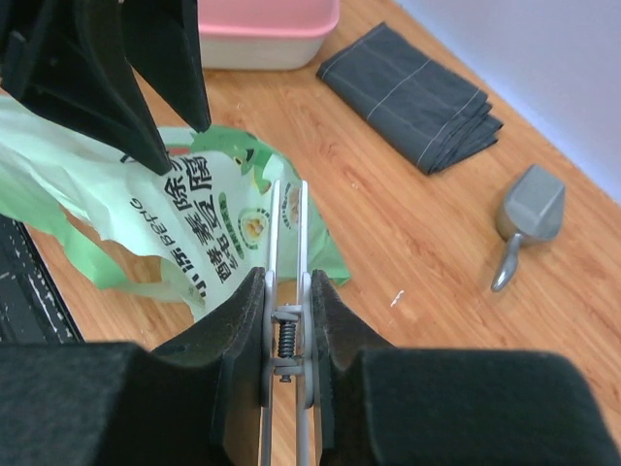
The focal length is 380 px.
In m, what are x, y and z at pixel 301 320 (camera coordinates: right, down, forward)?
(-0.002, 0.032, 0.133)

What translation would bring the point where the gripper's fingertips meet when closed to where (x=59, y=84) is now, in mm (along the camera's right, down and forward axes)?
(-112, -89, 29)

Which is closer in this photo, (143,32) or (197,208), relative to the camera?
(143,32)

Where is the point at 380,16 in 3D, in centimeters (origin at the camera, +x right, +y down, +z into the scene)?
(13.5, -39.4, 69.1)

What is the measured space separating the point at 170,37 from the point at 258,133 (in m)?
0.306

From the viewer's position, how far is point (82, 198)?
0.676 ft

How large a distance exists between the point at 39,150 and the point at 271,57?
1.279ft

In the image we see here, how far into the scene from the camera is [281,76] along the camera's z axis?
57.0 cm

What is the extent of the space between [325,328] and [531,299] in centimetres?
47.6

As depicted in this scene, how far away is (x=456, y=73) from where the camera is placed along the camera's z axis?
605 millimetres

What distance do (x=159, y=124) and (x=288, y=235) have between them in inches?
10.27

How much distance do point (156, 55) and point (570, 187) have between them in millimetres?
610

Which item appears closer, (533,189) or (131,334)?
(131,334)

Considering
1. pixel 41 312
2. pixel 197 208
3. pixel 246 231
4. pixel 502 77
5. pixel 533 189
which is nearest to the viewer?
pixel 197 208

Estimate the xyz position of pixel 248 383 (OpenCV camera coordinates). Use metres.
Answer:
(-0.013, 0.033, 0.080)

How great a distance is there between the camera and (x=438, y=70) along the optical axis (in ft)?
1.978

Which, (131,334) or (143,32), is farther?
(131,334)

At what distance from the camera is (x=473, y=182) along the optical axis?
0.544 meters

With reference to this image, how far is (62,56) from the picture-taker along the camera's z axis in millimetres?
167

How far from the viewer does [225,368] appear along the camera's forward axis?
0.058 m

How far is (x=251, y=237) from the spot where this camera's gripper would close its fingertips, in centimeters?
18.1

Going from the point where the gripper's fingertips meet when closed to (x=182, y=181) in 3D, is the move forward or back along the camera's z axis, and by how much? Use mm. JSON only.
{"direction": "forward", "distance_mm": 106}

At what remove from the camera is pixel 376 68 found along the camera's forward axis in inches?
22.86

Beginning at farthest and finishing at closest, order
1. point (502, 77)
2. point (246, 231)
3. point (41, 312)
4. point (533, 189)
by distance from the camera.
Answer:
point (502, 77) > point (533, 189) > point (41, 312) > point (246, 231)

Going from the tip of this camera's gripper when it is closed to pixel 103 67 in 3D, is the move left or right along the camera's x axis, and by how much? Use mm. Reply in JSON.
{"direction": "left", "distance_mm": 78}

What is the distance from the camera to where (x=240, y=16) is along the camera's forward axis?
467 millimetres
